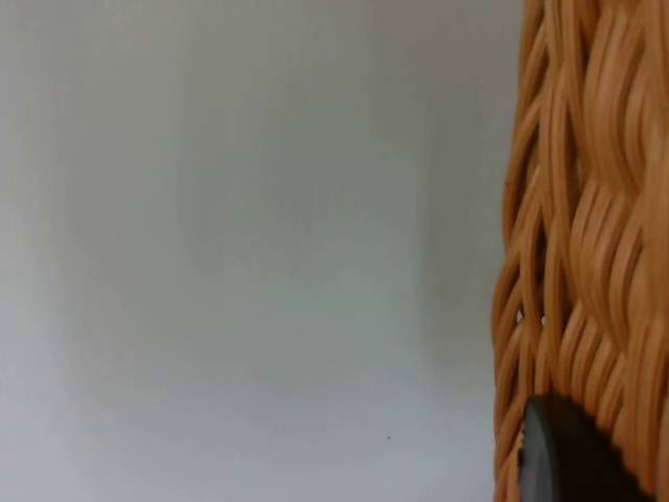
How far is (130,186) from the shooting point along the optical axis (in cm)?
20.5

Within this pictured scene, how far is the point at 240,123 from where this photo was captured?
217 mm

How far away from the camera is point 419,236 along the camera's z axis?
0.259 meters

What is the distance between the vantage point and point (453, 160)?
10.21 inches

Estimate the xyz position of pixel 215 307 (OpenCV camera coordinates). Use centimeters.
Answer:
(-4.3, 1.6, 22.6)

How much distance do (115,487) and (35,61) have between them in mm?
141

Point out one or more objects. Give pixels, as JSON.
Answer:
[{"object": "rim weave", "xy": [585, 209]}]

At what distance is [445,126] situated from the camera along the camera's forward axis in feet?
0.835

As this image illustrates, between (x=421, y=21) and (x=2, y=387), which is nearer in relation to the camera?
(x=2, y=387)

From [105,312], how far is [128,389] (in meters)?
0.028

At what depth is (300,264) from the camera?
0.780 feet

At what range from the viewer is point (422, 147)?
0.252 metres

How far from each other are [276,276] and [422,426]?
99 mm

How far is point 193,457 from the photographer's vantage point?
0.766 ft

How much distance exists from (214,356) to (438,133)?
12.1 centimetres

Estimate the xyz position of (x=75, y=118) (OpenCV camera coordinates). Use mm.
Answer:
(-79, -43, 195)

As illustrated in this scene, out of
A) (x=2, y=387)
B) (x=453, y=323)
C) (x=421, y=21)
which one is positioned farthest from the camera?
(x=453, y=323)

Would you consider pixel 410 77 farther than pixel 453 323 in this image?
No
